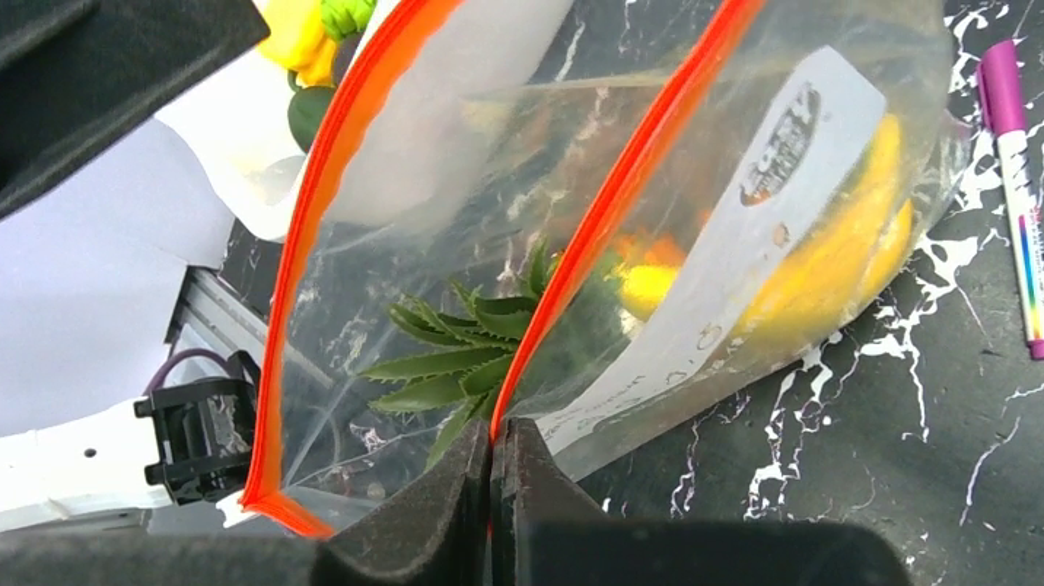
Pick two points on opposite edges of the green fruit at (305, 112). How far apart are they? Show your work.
Real size ≈ 4.5 cm
Edge pixels: (294, 137), (317, 86)
Apparent size = sqrt((317 - 294)^2 + (137 - 86)^2) = 56 px
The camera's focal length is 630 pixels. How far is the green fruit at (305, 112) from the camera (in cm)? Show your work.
Depth = focal length * real size / apparent size = 630 * 4.5 / 56 = 50.6 cm
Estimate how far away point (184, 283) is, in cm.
71.3
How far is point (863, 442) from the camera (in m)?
0.307
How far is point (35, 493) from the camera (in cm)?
37.4
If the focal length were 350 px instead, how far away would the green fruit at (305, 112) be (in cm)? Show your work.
Depth = focal length * real size / apparent size = 350 * 4.5 / 56 = 28.1 cm
